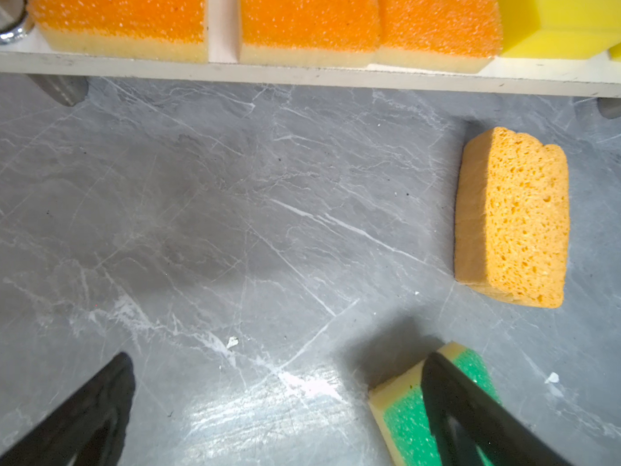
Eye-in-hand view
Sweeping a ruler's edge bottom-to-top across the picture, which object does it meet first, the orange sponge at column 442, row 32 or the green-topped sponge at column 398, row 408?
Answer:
The green-topped sponge.
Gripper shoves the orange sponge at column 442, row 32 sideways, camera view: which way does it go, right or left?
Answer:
Right.
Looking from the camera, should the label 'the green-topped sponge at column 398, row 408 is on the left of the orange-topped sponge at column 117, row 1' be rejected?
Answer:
Yes.
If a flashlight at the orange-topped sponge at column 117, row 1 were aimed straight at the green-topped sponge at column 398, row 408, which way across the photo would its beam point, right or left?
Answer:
Right.
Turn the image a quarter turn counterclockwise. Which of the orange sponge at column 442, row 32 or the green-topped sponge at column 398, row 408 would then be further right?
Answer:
The green-topped sponge.
